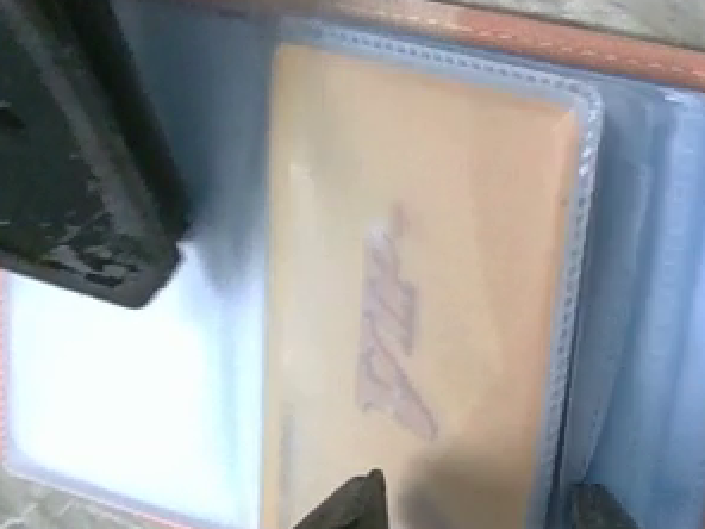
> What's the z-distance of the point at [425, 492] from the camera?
I'd say 6.2 in.
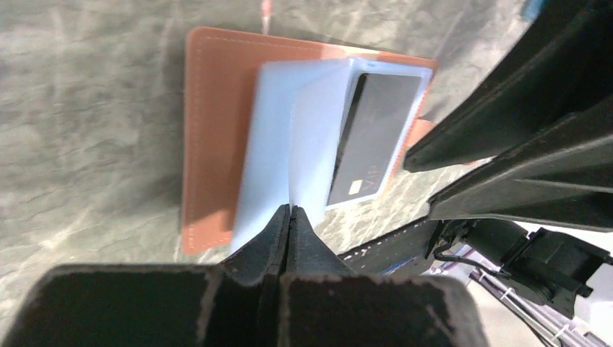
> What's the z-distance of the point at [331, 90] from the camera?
I'd say 5.8 in.
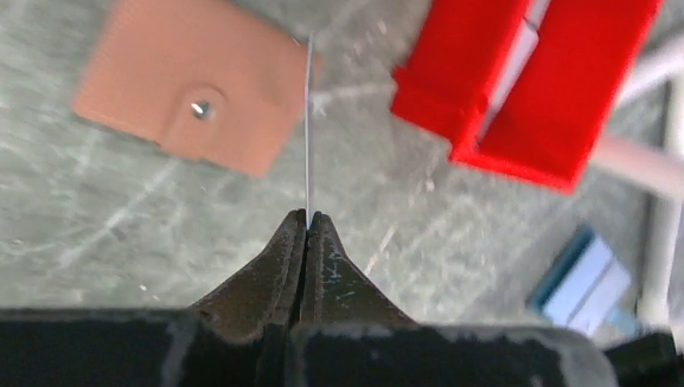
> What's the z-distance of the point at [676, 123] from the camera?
I'd say 19.5 in.
